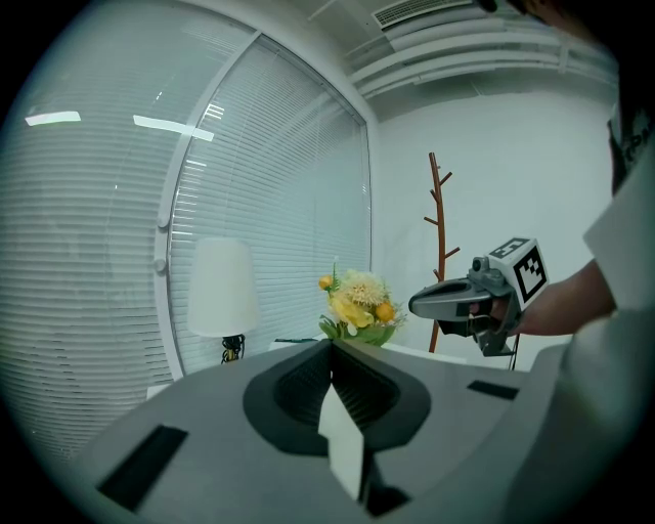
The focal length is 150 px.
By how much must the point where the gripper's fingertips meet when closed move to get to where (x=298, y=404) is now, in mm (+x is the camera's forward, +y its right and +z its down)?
(-45, -24, 23)

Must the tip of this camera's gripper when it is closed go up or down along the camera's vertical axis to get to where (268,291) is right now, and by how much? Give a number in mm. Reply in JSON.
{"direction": "down", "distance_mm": 44}

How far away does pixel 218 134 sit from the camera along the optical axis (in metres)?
0.34

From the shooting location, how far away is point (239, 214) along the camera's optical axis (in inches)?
16.84

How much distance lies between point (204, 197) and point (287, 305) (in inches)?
17.56

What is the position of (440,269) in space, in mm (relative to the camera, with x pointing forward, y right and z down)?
(649, 545, 35)

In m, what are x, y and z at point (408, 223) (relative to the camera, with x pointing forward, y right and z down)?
(1.034, 0.593, -0.284)

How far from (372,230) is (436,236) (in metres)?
0.45

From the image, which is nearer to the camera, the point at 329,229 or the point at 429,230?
the point at 329,229

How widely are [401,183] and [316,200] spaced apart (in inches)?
32.42

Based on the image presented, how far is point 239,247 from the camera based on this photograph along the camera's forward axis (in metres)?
0.25

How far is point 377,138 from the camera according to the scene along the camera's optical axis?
1141 millimetres

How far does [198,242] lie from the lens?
0.739ft

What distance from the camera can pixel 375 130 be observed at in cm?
112.2

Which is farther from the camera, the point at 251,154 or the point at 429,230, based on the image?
the point at 429,230

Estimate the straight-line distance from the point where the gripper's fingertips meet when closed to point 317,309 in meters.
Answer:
0.58

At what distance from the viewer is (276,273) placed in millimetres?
524

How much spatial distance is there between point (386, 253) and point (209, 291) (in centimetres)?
112.6

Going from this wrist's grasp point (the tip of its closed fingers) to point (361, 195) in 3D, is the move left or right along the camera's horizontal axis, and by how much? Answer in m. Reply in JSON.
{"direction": "right", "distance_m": 0.217}

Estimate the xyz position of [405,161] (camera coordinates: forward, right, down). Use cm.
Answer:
(104.7, 63.7, -82.6)

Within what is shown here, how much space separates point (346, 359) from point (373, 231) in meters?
1.02

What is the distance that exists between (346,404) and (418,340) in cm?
118.3

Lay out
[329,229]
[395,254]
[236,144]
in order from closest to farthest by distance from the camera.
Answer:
[236,144], [329,229], [395,254]

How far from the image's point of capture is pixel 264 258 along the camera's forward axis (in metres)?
0.49

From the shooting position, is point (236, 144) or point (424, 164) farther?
point (424, 164)

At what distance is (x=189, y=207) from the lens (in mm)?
320

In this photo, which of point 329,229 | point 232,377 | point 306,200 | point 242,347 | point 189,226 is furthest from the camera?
point 329,229
